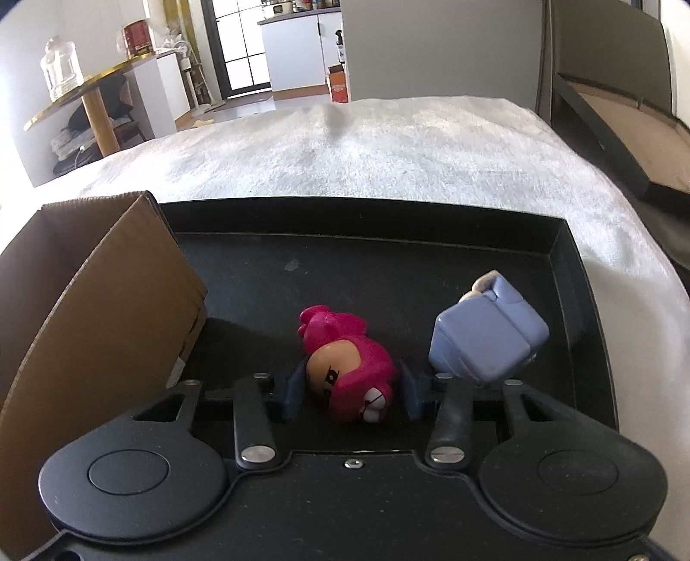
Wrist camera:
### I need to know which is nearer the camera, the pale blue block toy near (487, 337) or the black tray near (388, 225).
The pale blue block toy.

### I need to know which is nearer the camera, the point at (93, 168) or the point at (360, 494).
The point at (360, 494).

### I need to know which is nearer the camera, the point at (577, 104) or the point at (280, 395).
The point at (280, 395).

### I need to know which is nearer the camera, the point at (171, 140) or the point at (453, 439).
The point at (453, 439).

